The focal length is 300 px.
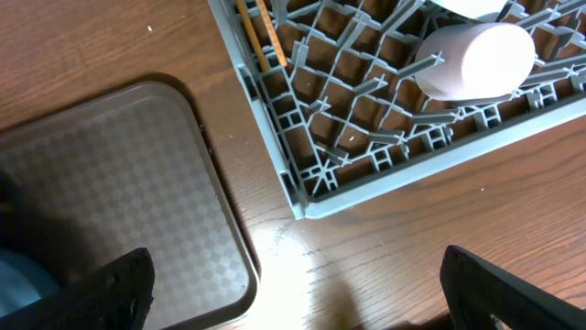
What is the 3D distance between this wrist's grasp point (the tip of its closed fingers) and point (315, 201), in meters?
0.245

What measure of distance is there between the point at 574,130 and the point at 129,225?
550 millimetres

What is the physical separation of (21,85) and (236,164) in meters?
0.263

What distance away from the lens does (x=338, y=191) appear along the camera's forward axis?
343mm

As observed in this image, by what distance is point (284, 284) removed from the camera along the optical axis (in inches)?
14.69

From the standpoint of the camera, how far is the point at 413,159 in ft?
1.127

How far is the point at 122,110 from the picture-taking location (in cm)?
34.3

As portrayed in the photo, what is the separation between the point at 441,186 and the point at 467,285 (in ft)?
1.024

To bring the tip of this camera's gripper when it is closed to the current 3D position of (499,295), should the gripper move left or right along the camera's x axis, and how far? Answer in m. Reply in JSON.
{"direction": "right", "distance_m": 0.049}

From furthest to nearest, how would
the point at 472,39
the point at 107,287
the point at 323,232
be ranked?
the point at 323,232 → the point at 472,39 → the point at 107,287

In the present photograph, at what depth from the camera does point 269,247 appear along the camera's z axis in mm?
367

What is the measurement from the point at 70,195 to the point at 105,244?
0.071m

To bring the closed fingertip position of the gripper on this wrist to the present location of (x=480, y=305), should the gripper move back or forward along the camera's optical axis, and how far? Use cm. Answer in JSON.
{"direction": "back", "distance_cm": 1.8}

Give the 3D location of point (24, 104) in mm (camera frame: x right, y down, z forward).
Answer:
(-309, -68, 342)

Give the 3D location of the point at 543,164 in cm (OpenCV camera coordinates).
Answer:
(30.9, 0.1, 35.9)

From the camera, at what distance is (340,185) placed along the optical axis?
352mm

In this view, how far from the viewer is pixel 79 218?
356 millimetres

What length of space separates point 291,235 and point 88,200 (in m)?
0.248

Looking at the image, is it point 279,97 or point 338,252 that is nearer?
point 279,97

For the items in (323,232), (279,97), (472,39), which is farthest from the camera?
(323,232)

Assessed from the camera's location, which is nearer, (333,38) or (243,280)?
(333,38)

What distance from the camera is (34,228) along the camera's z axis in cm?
35.6

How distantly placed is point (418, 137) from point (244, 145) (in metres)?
0.205

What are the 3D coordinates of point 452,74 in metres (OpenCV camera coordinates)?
(0.142, -0.078, 0.258)

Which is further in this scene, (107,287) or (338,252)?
(338,252)

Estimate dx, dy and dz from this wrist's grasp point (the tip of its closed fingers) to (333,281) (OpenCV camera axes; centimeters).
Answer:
(5.5, 11.4, 27.9)

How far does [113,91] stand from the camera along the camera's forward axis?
34.2 centimetres
